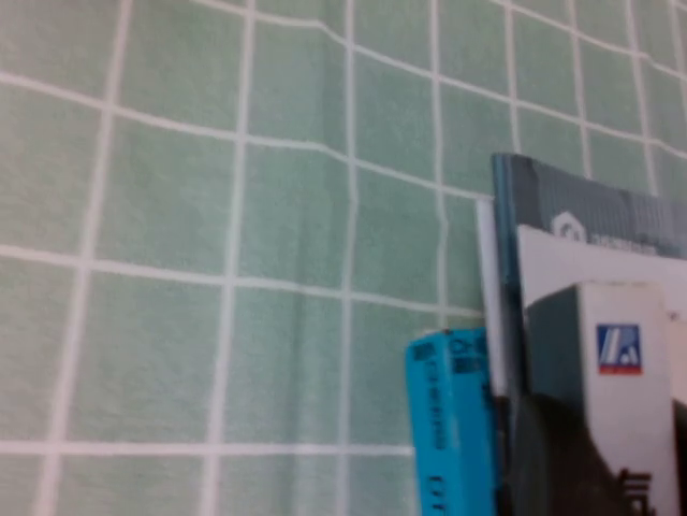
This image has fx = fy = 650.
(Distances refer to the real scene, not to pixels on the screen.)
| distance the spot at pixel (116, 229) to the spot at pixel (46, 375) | 5.1 cm |
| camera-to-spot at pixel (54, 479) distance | 18.5 cm |
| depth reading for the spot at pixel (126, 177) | 22.0 cm |
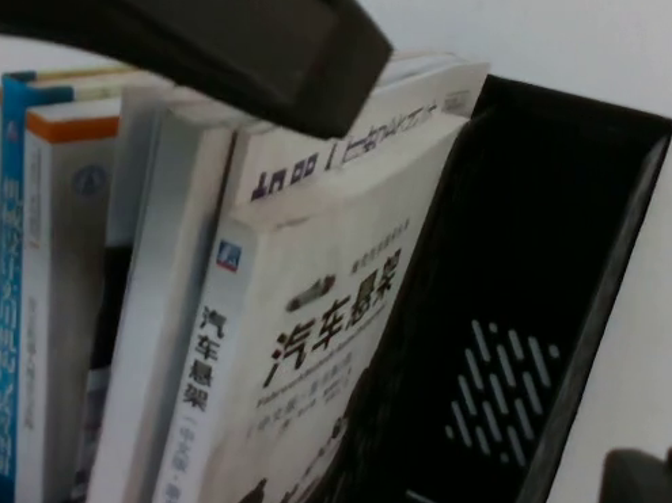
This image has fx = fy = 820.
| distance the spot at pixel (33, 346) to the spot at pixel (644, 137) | 30.3 cm |
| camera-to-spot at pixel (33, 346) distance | 32.2 cm |
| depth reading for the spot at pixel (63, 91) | 29.8 cm |
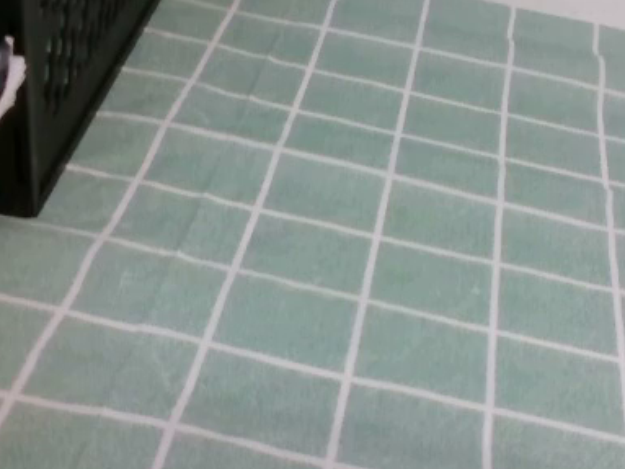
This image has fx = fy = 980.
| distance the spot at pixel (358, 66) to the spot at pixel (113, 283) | 22.1 cm |
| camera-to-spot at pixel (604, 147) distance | 53.1 cm |
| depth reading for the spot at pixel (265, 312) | 39.6 cm |
